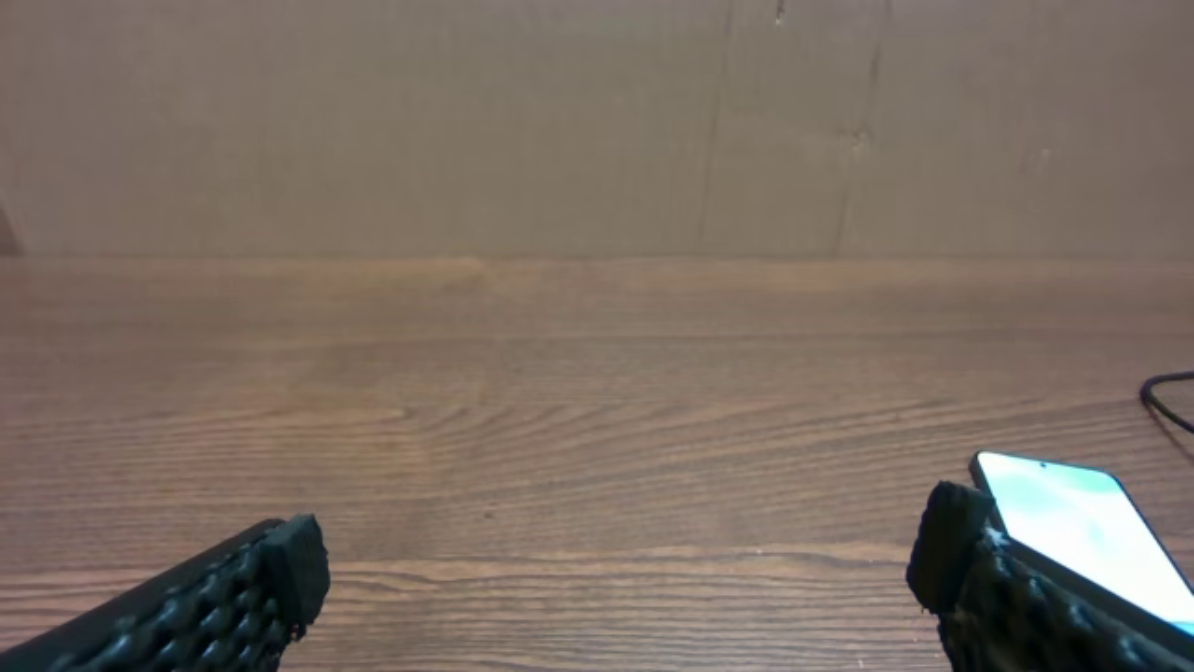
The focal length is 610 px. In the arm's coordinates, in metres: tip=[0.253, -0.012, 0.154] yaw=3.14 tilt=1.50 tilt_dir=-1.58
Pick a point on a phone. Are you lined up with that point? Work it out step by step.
Phone: at (1068, 510)
Spot straight below the gripper: below the picture
Offset right in the picture: about 0.262 m
Offset up in the picture: about 0.166 m
Picture right, in the arm's axes = (cos(yaw), sin(yaw)) = (cos(3.14), sin(3.14)) = (-1.000, 0.002)
Picture up, in the arm's axes = (-sin(yaw), cos(yaw)) = (-0.002, -1.000)
Move = offset right * picture right + offset up * picture up = 0.262 * (-1.000, 0.002) + 0.166 * (-0.002, -1.000) = (-0.262, -0.165) m
Target = tip + move = (0.253, -0.012) + (-0.262, -0.165) = (-0.009, -0.177) m
Distance to move = sqrt((-0.262)^2 + (-0.165)^2) = 0.310 m
Lined up (within 0.02 m)? 0.310 >= 0.02, so no
